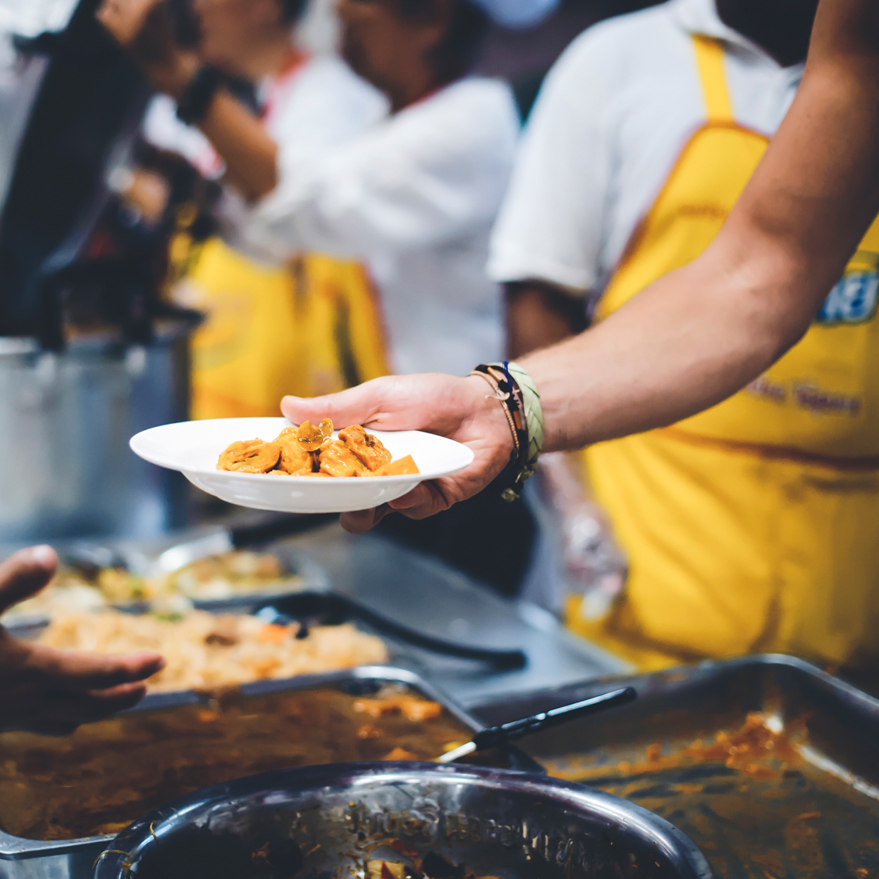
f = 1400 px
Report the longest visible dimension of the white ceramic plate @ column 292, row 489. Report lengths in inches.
8.1 in
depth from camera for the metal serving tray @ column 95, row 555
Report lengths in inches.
58.9 in
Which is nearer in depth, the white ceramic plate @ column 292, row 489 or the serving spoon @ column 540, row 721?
The white ceramic plate
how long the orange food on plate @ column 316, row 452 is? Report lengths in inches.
4.7 in
